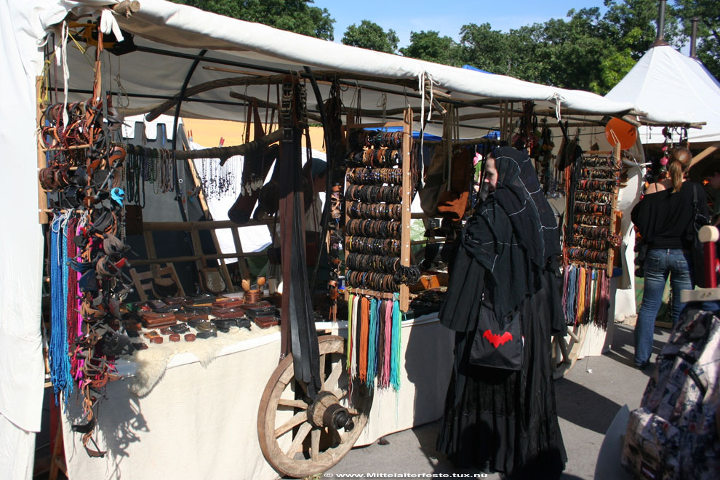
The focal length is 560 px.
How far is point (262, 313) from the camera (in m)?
3.265
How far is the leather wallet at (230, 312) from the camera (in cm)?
327.1
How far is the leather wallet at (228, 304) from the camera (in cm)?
341.4
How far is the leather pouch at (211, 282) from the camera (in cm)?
429.3
